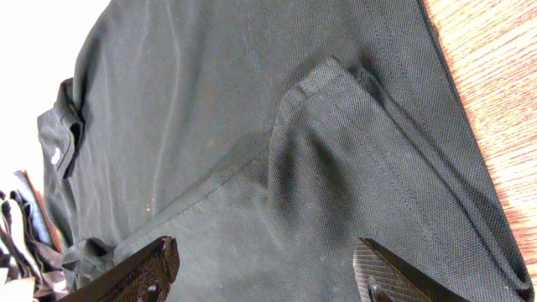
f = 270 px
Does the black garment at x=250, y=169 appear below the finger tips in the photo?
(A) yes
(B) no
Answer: (B)
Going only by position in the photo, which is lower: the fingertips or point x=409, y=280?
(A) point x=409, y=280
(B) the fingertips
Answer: (A)
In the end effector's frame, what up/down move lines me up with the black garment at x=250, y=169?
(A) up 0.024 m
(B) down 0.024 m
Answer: (B)
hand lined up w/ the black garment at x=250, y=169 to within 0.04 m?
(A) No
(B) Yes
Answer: (B)
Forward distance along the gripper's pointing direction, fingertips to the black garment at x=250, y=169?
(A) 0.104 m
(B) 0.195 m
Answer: (A)
